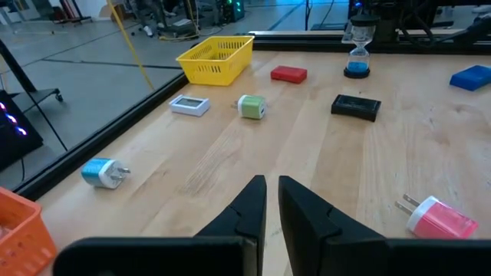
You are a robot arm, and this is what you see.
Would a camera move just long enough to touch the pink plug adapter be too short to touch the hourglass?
yes

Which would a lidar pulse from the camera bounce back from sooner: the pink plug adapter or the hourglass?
the pink plug adapter

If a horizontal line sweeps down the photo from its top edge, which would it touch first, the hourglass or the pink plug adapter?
the hourglass

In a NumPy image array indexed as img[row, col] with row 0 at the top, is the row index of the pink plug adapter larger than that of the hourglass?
yes

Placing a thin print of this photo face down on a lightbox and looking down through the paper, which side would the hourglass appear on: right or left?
left

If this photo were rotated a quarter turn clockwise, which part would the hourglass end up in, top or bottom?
bottom

